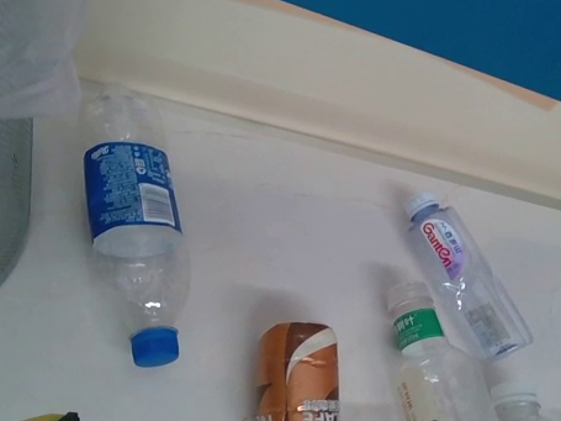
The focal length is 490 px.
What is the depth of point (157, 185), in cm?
36.7
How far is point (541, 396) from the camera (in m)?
0.485
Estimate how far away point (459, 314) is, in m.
0.464
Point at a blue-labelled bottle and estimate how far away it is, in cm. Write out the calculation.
Position in the image: (135, 240)
Endpoints: (90, 236), (180, 218)
Span in pixels = √((180 - 90)² + (236 - 218)²) = 92 px
Physical span ≈ 6.6 cm
Distance from the camera = focal length · physical span / span in pixels = 490 · 6.6 / 92 = 35.2 cm
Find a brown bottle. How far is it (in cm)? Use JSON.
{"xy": [302, 420], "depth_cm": 31.8}
